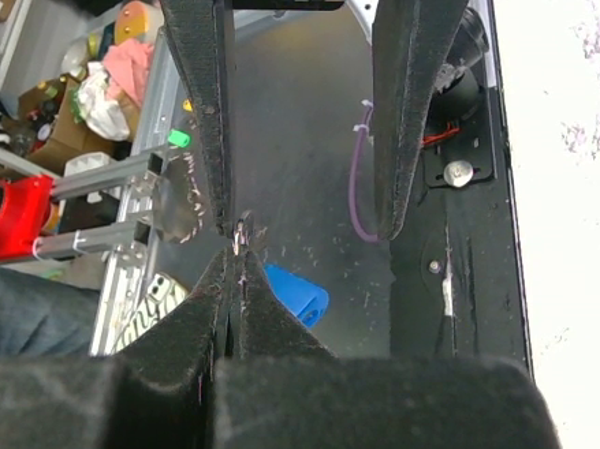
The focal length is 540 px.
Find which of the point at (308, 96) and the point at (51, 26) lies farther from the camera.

point at (51, 26)

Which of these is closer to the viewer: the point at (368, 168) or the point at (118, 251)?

point at (368, 168)

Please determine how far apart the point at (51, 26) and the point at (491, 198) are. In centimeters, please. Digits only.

266.9

